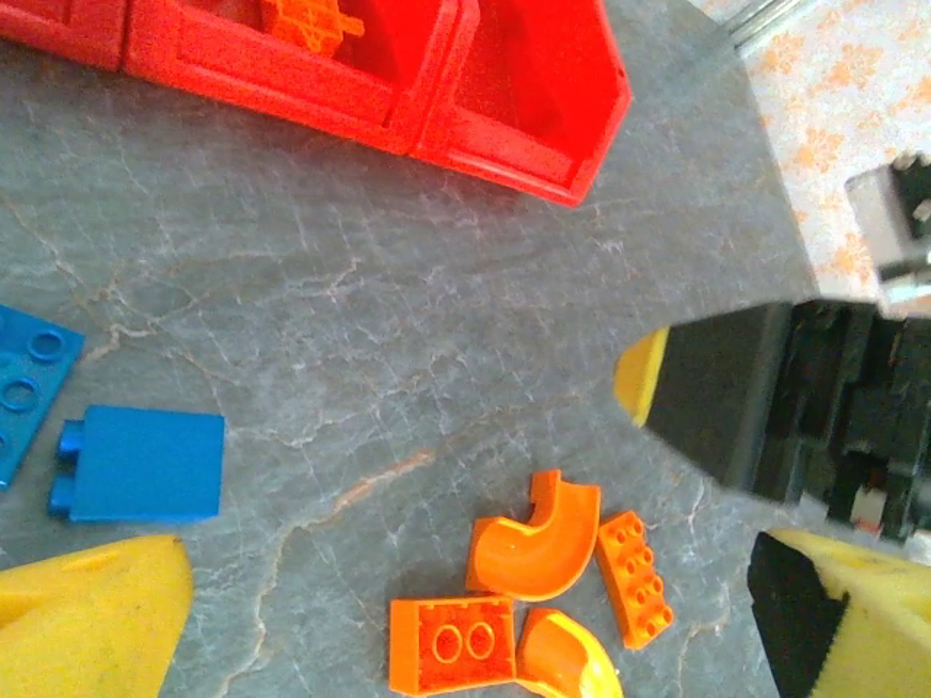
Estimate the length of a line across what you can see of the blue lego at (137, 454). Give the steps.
Real span ≈ 3.1 cm
Edges: (133, 519), (140, 410)
Span in pixels = √((140 − 133)² + (519 − 410)²) = 109 px
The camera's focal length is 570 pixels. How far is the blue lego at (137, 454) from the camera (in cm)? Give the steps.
Distance from the camera = focal length × real span / span in pixels = 570 × 3.1 / 109 = 16.2 cm
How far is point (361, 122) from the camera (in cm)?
25.4
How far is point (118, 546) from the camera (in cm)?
8.6
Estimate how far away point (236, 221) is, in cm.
24.1
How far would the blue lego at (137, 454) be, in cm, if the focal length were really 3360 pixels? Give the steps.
Distance from the camera = focal length × real span / span in pixels = 3360 × 3.1 / 109 = 95.6 cm
